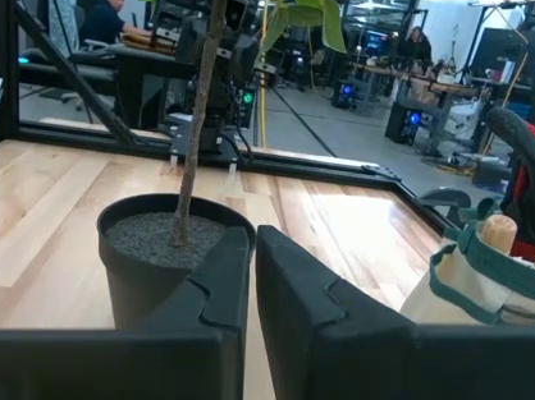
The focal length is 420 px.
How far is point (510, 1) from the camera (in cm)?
475.7
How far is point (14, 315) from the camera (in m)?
0.336
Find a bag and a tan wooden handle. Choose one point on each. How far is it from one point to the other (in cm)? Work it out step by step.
Bag: at (481, 286), depth ≈ 25.7 cm
Tan wooden handle: at (499, 229), depth ≈ 25.1 cm
Difference in the image plane ≈ 3.8 cm
Depth difference = 25.7 - 25.1 = 0.6 cm
Distance = √(difference in the image plane² + depth difference²) = √(3.8² + 0.6²) = 3.8 cm
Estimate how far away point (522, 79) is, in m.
4.023
